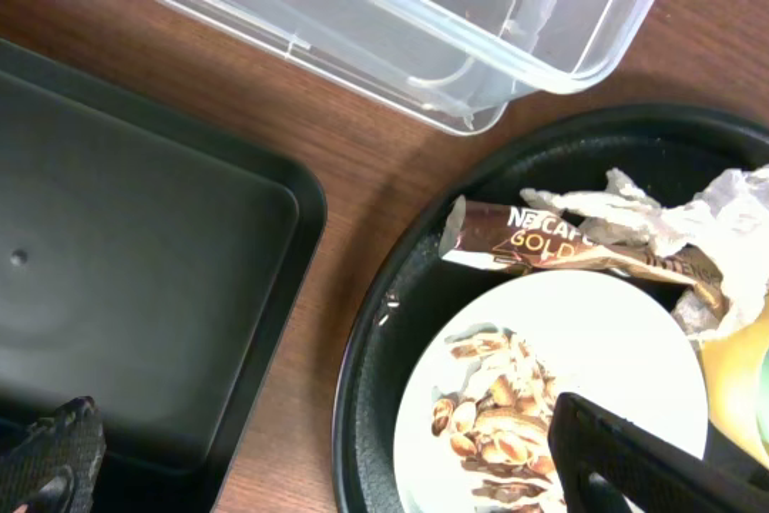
<question>Determine how far the end effector tips are from the black tray at (672, 143). Tell me briefly.</question>
<answer>roughly 0.295 metres</answer>
